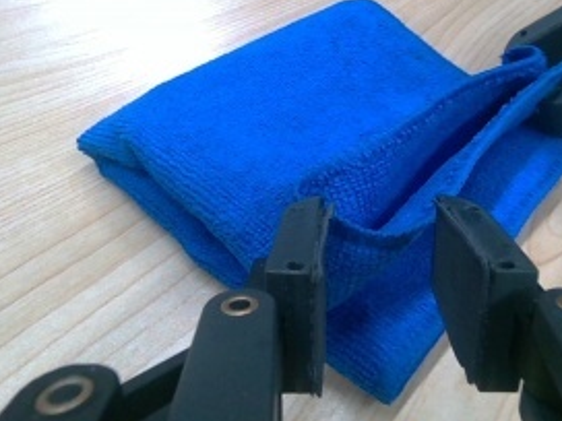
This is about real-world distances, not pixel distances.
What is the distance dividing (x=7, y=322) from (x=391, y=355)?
4.52 inches

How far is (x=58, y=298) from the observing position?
0.150m

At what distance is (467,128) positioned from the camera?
16.4cm

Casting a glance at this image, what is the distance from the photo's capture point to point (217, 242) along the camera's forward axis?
5.92 inches

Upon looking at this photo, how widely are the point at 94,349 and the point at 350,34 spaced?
166mm

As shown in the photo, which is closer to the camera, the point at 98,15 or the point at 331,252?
the point at 331,252

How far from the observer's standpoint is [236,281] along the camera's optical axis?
0.146 metres

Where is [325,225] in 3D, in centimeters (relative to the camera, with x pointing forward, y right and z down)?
(9.3, 1.0, 0.3)

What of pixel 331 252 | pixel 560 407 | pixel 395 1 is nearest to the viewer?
pixel 560 407

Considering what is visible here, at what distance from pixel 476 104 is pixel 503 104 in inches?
0.67

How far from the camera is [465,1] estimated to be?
285mm

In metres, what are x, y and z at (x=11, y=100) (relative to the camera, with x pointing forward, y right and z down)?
(0.204, -0.113, -0.047)

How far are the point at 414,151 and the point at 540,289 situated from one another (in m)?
0.086

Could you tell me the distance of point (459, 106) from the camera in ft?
0.514

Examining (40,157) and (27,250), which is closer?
(27,250)

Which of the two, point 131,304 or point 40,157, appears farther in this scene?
point 40,157

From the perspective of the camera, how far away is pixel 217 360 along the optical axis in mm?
60

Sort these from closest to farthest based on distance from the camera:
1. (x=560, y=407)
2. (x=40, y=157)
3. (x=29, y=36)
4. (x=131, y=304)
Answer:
(x=560, y=407)
(x=131, y=304)
(x=40, y=157)
(x=29, y=36)

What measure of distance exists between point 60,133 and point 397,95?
0.467ft

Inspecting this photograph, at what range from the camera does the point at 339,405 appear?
0.131 metres

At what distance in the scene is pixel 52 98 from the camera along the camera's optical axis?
0.206 metres

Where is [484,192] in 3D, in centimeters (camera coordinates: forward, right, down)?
(16.5, 7.9, -0.7)

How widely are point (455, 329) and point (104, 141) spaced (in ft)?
0.445
